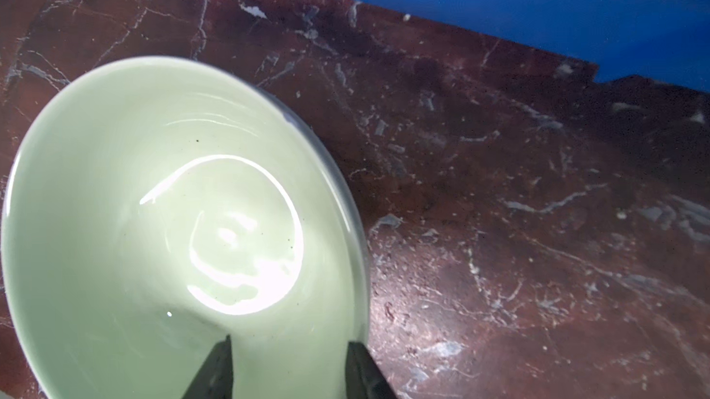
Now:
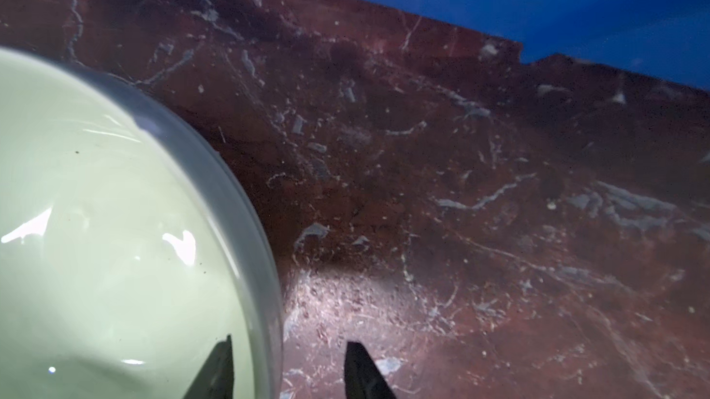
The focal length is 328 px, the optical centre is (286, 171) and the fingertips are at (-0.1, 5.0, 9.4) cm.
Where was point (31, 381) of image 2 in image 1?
[154, 319]
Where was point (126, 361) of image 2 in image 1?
[220, 315]
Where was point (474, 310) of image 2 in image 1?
[537, 307]
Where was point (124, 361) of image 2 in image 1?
[218, 315]
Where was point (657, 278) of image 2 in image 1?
out of view
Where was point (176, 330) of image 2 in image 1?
[264, 294]
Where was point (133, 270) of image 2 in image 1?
[231, 239]
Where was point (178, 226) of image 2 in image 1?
[271, 206]
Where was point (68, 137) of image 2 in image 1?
[193, 128]
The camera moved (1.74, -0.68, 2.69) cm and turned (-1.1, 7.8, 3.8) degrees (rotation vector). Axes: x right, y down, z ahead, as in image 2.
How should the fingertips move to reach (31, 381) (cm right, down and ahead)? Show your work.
Match in image 1: (154, 319)
Lens distortion: small
With the camera's turn undone = (154, 319) rotated by (1.1, -7.8, -3.8) degrees = (111, 331)
Parallax in x = 111 - 31 = 80 px
Pixels from centre = 111 - 286 = -175 px
Depth = (focal length × move right - pixels from centre × move ahead) / parallax = (328 × 1.74 - (-175) × 2.69) / 80 = (570.72 - (-470.75)) / 80 = 1041.47 / 80 = 13.0 cm
Right of the camera ≈ -10.1 cm
Down from the camera ≈ 7.8 cm
Offset = (right, down, depth) - fingertips = (-10.1, 7.8, 13.0) - (-0.1, 5.0, 9.4) = (-10.0, 2.8, 3.6) cm
Between the fingers? no
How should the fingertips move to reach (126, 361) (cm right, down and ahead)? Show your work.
Match in image 1: (220, 315)
Lens distortion: small
With the camera's turn undone = (220, 315) rotated by (1.1, -7.8, -3.8) degrees = (183, 318)
Parallax in x = 183 - 126 = 57 px
Pixels from centre = 183 - 286 = -103 px
Depth = (focal length × move right - pixels from centre × move ahead) / parallax = (328 × 1.74 - (-103) × 2.69) / 57 = (570.72 - (-277.07)) / 57 = 847.79 / 57 = 14.9 cm
Right of the camera ≈ -7.3 cm
Down from the camera ≈ 8.1 cm
Offset = (right, down, depth) - fingertips = (-7.3, 8.1, 14.9) - (-0.1, 5.0, 9.4) = (-7.2, 3.1, 5.5) cm
Between the fingers? no
